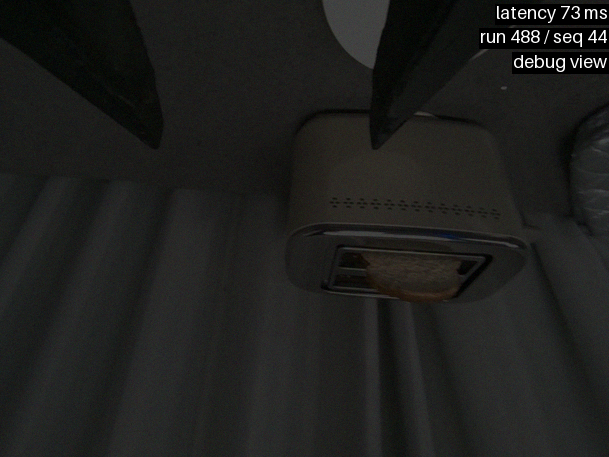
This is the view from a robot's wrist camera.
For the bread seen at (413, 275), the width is 4.7 cm.
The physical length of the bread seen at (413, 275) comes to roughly 9.6 cm.
